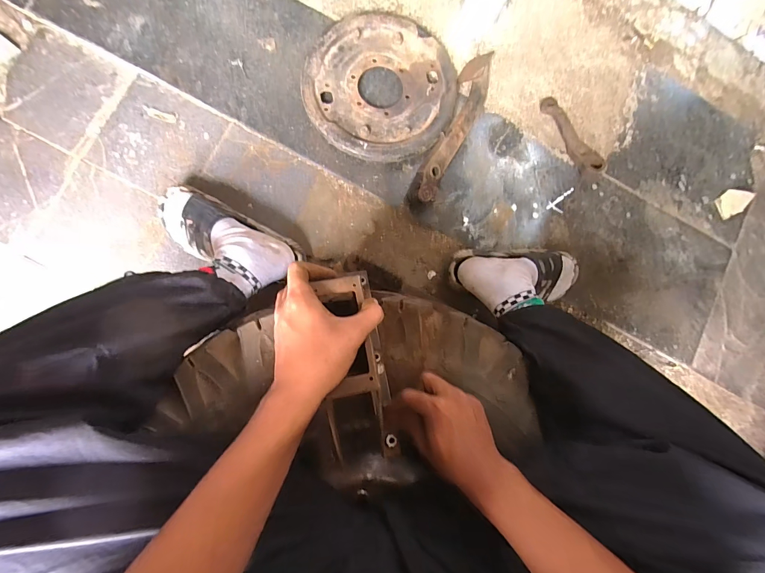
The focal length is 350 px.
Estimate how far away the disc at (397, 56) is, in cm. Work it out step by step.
Edge pixels: (301, 87), (457, 87)
Real span: about 29.9 cm
Apparent span = 457 - 301 = 156 px
Depth = focal length * real span / apparent span = 350 * 29.9 / 156 = 67.1 cm
